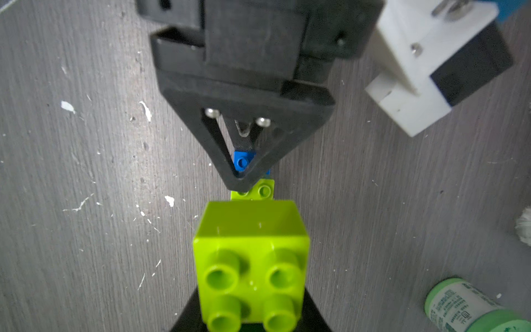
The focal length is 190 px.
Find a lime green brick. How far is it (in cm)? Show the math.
Pixel: (251, 241)
Opposite edges: (195, 266), (306, 266)
Size in pixels = 306 - 195 = 111 px
Physical size ≈ 3.5 cm
Depth = focal length * physical size / size in pixels = 190 * 3.5 / 111 = 6.0 cm
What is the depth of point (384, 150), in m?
0.18
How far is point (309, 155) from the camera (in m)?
0.17
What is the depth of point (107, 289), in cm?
18.8
